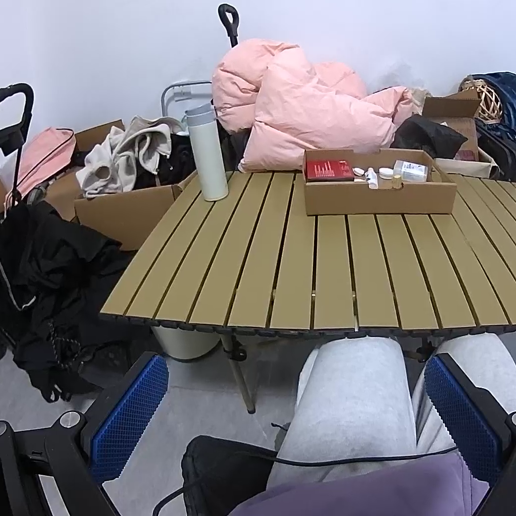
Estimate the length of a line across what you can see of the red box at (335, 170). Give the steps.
True size ≈ 11.0 cm
Endpoints: (304, 170), (353, 170)
Apparent size = 353 - 304 = 49 px
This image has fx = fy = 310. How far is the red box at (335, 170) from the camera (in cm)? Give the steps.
Distance = focal length · true size / apparent size = 310 · 11.0 / 49 = 69.6 cm
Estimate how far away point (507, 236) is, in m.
0.507
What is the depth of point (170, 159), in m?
0.780
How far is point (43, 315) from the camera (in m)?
0.603
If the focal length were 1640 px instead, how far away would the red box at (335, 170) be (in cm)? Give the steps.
Distance = focal length · true size / apparent size = 1640 · 11.0 / 49 = 368.2 cm
